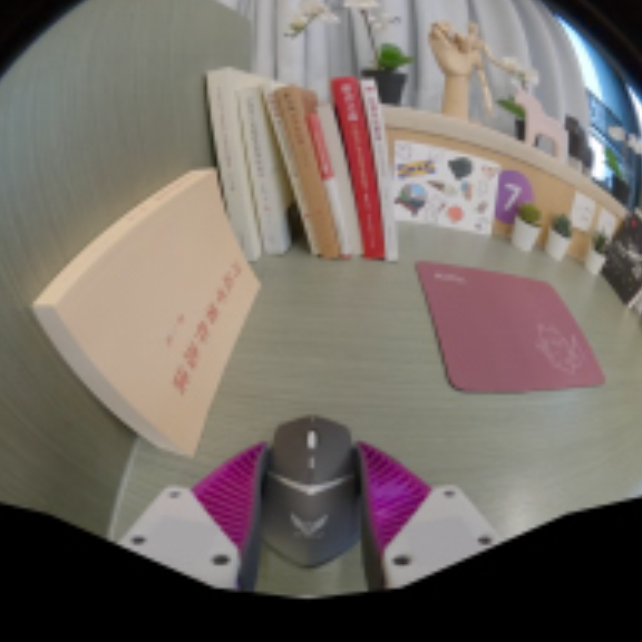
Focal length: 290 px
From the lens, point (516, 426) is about 21 centimeters away.
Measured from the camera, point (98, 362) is 12 centimeters away.
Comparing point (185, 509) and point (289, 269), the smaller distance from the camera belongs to point (185, 509).
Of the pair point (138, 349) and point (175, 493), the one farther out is point (138, 349).
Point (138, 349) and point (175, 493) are 10 centimeters apart.
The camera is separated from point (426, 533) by 7 centimeters.
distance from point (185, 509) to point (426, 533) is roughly 8 centimeters
